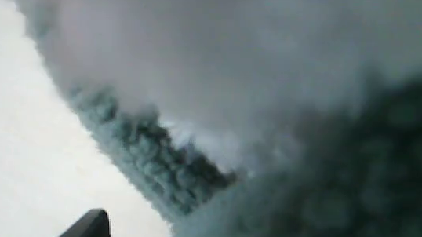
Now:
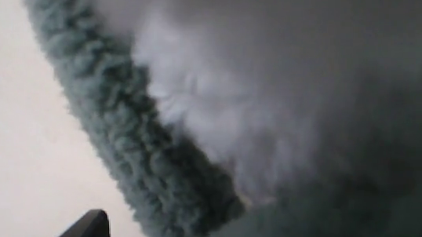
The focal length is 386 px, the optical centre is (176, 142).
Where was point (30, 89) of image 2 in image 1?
[62, 132]
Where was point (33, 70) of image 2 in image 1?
[62, 115]
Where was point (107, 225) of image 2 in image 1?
on the gripper
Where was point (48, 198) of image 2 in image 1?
hidden
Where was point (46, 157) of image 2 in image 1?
[86, 190]
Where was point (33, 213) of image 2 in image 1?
out of view
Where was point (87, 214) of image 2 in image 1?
on the gripper
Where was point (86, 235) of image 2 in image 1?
on the gripper
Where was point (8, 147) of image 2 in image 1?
[51, 188]
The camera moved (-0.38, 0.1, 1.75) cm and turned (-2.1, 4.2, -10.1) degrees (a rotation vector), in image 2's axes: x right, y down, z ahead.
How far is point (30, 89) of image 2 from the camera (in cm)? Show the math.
Same point in image 1: (62, 132)
Lens distortion: small
Corrected for the turn = (62, 132) rotated by (2.1, -4.2, 10.1) degrees = (35, 95)
Shift in y = 95 - 89 = 6 px, too small to triangulate
Depth by eye ≈ 22.8 cm
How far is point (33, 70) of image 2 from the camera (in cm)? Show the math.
Same point in image 1: (62, 115)
Lens distortion: small
Corrected for the turn = (62, 115) rotated by (2.1, -4.2, 10.1) degrees = (38, 77)
Shift in y = 77 - 70 = 7 px, too small to triangulate
Depth by eye ≈ 23.0 cm
